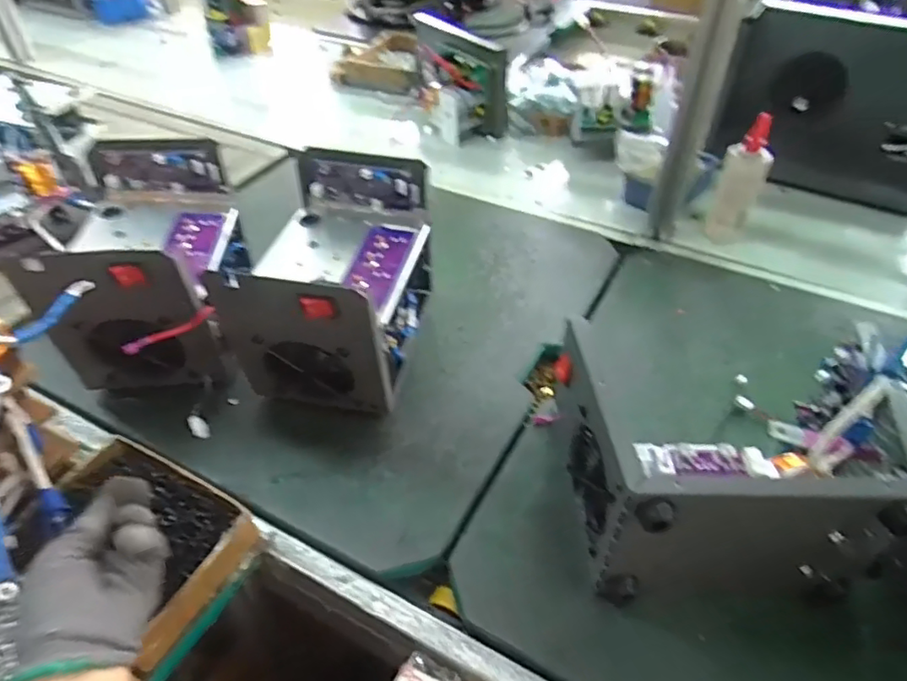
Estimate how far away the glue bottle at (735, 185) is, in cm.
80.8
